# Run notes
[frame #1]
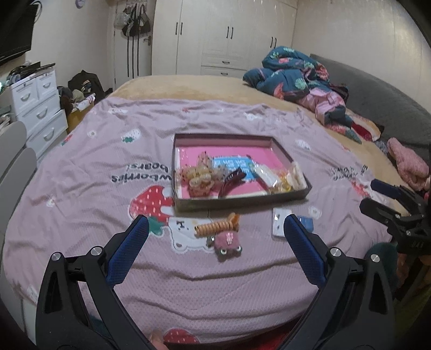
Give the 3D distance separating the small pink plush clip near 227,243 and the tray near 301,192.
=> 0.214 metres
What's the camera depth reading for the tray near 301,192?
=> 0.335 metres
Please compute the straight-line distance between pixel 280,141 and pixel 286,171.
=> 0.170 metres
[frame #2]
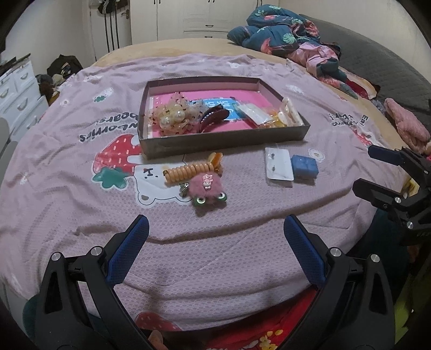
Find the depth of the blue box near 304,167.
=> 0.219 metres
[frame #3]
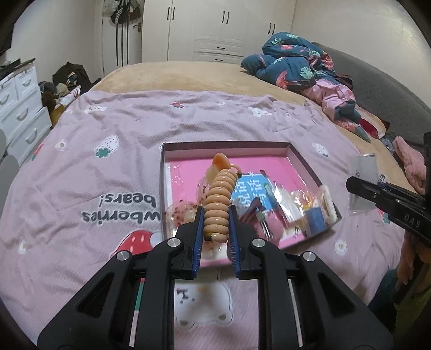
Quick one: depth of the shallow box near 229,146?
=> 0.349 metres
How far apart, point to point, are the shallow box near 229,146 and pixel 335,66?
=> 1.976 metres
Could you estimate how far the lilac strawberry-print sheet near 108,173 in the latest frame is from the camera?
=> 0.265 metres
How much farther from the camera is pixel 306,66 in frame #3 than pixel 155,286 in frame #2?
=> 0.752 metres
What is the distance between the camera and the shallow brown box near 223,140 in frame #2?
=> 0.242 metres
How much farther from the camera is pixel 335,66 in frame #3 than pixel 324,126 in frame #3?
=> 0.631 metres
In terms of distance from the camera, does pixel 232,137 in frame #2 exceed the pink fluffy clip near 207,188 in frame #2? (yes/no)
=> Yes
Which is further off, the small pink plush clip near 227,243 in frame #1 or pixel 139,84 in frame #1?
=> Pixel 139,84 in frame #1
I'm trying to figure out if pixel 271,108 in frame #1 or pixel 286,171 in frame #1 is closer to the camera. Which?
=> Pixel 286,171 in frame #1
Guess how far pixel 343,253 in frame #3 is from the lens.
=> 0.215 metres
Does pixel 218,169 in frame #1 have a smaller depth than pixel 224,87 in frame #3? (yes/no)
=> Yes
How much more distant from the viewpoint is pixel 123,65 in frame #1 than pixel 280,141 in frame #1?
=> 1.821 metres
